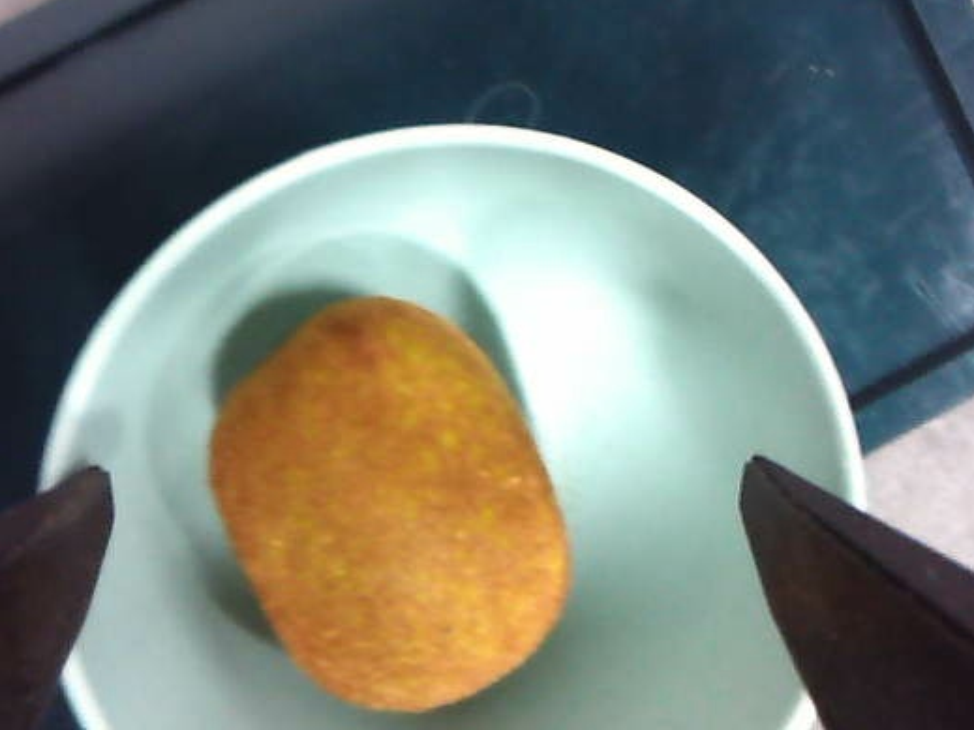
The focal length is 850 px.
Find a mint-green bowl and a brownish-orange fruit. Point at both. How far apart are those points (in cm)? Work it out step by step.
Mint-green bowl: at (644, 336), depth: about 17.7 cm
Brownish-orange fruit: at (389, 503), depth: about 13.9 cm
Gap in the image plane: about 5.7 cm
Depth gap = 17.7 - 13.9 = 3.8 cm
Distance = sqrt(gap in the image plane^2 + depth gap^2) = sqrt(5.7^2 + 3.8^2) = 6.9 cm
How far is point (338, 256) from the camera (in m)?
0.173
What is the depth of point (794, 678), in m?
0.154
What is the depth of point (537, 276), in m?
0.180
